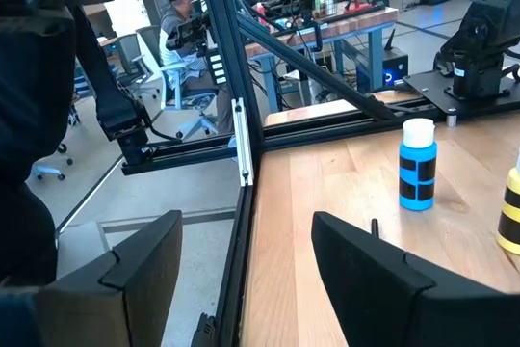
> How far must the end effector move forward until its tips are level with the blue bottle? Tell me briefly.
Approximately 0.208 meters.
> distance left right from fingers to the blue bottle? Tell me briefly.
Probably 0.188 meters right.
